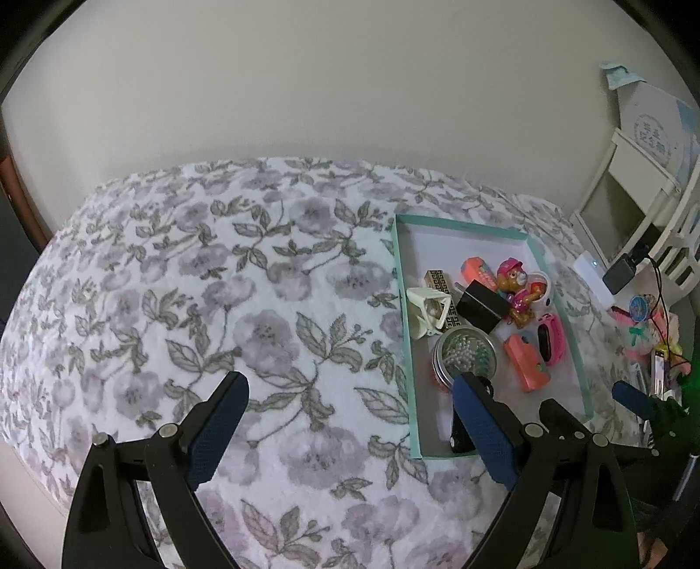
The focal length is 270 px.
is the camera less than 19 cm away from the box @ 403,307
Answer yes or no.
no
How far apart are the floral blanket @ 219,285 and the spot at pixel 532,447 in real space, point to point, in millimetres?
roughly 326 mm
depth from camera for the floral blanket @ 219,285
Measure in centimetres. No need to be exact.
Looks like 30 cm.
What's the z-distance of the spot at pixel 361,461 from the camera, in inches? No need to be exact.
About 8 in.
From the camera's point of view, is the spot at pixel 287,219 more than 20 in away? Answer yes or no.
no
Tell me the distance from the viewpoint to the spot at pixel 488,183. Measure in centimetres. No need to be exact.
Its depth is about 48 cm.
